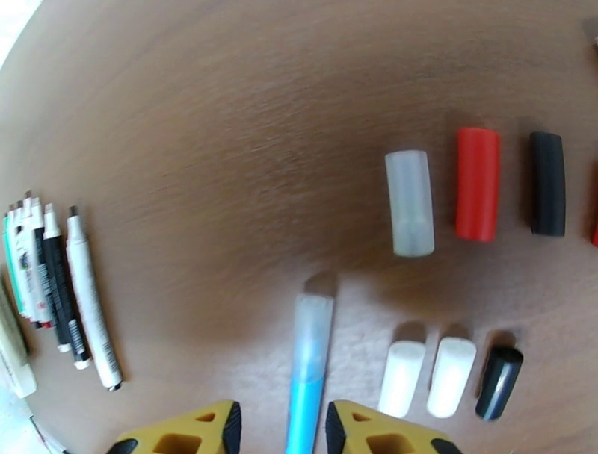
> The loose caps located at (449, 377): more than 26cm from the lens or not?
nope
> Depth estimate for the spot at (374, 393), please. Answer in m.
Approximately 0.134m.
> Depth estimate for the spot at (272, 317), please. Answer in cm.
Maybe 14.4cm.
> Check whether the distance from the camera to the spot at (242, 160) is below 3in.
nope
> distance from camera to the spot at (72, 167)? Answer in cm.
It's 18.1cm away.
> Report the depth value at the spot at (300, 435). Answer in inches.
Somewhere near 5.5in.
